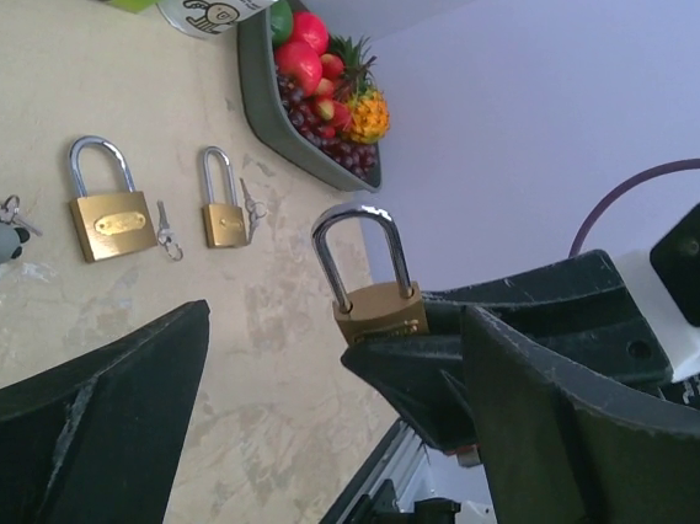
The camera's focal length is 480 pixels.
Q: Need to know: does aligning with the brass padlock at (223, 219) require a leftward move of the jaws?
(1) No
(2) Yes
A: 2
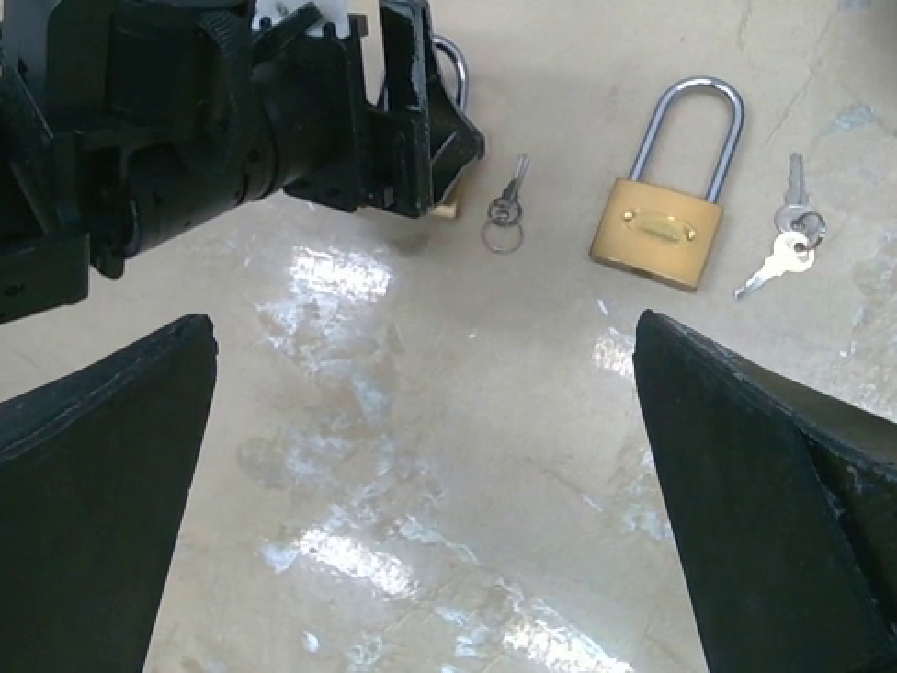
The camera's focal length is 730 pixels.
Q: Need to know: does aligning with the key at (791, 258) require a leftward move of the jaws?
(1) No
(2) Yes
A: 1
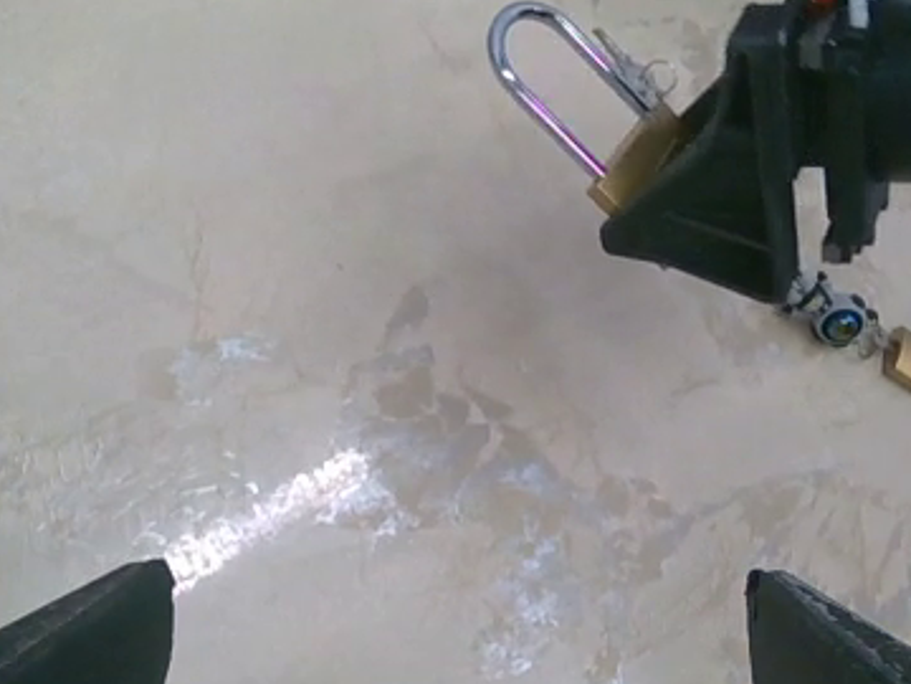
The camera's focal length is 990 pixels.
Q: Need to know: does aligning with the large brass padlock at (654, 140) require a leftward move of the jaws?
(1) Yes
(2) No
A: 2
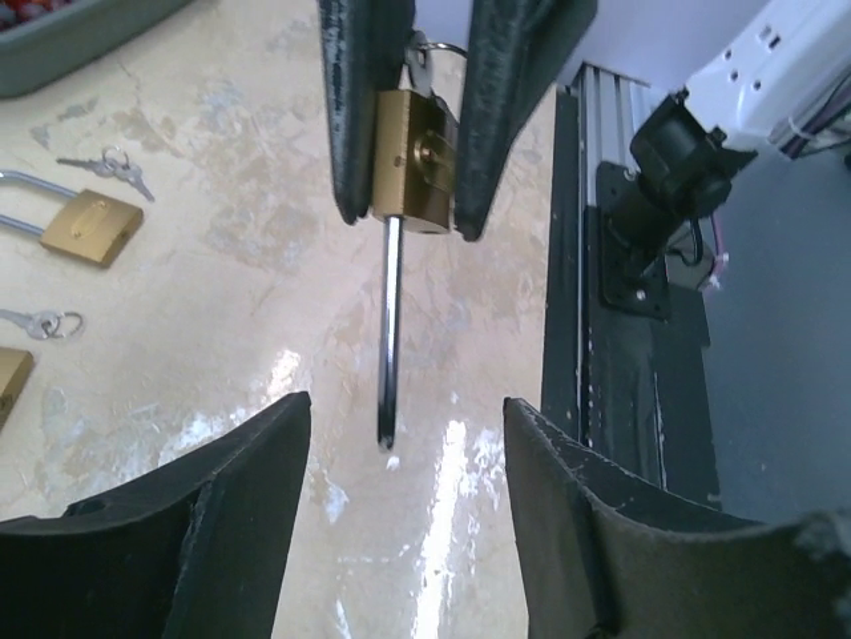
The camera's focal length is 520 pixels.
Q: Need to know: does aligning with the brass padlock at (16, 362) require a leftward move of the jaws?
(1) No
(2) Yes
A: 2
